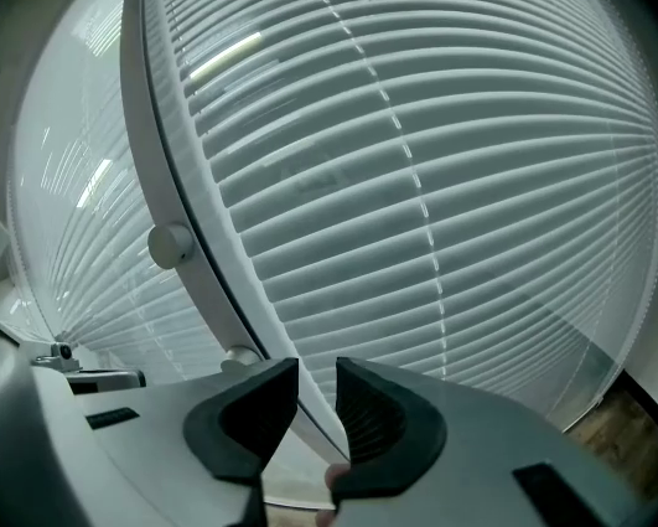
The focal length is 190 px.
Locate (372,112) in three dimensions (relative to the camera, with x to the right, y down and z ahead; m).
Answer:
(0.035, -0.118, 0.122)

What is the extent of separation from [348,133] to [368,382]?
0.531 feet

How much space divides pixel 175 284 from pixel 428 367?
31.9 cm

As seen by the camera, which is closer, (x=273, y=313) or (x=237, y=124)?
(x=237, y=124)

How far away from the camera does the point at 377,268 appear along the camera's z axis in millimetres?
162

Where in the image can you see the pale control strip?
[201,282]

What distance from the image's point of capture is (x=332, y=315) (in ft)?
0.59

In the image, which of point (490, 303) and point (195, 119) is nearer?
point (195, 119)

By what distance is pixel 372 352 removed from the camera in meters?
0.19

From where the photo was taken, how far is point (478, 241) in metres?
0.15

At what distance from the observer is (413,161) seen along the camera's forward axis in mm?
132

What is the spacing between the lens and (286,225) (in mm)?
152

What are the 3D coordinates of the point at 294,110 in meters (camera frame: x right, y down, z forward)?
(-0.026, -0.121, 0.123)

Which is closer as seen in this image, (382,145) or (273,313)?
(382,145)

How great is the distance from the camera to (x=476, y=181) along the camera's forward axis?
13.4cm

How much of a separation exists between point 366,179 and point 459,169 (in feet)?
0.27

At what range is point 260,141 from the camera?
130 millimetres

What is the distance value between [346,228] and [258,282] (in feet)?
0.32
